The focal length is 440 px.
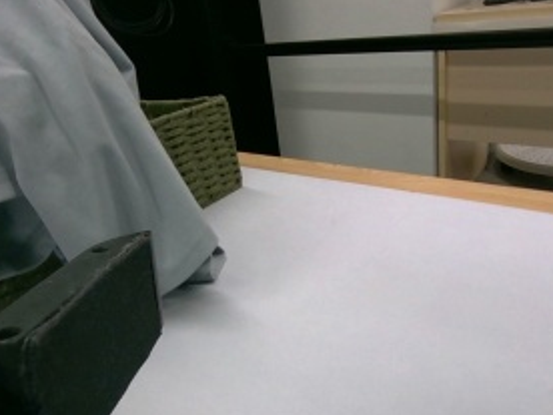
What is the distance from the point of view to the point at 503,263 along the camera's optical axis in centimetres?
33.8

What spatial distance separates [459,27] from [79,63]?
1.356m

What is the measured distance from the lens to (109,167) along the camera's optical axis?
32.5cm

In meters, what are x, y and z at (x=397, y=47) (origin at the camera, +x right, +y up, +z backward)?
(0.337, 0.444, -1.179)

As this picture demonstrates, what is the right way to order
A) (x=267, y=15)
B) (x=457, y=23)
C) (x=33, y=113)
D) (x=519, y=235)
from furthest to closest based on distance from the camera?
(x=267, y=15) > (x=457, y=23) > (x=519, y=235) > (x=33, y=113)

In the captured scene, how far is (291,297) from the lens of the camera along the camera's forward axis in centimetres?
35.2

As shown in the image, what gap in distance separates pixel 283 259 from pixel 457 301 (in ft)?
0.532

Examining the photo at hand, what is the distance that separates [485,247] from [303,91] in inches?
59.89

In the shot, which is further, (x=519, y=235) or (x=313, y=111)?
(x=313, y=111)

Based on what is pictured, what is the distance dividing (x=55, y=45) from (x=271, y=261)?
23.4 centimetres

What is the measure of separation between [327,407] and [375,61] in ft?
4.937

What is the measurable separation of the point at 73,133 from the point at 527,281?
34.6 cm

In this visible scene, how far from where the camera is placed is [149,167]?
13.33 inches

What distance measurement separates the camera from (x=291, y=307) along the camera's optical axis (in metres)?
0.339

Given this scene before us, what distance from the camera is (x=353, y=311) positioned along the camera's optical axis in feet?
1.055

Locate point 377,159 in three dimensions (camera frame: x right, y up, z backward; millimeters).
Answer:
(406, 192, -1706)

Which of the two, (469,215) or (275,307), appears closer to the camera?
(275,307)

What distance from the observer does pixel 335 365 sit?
0.276 metres

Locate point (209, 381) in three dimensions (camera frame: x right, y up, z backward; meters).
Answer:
(-0.042, -0.112, -0.286)

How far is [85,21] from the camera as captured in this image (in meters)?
0.385

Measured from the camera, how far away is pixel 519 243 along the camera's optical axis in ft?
1.177

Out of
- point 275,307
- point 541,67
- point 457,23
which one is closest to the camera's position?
point 275,307

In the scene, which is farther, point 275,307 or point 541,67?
point 541,67
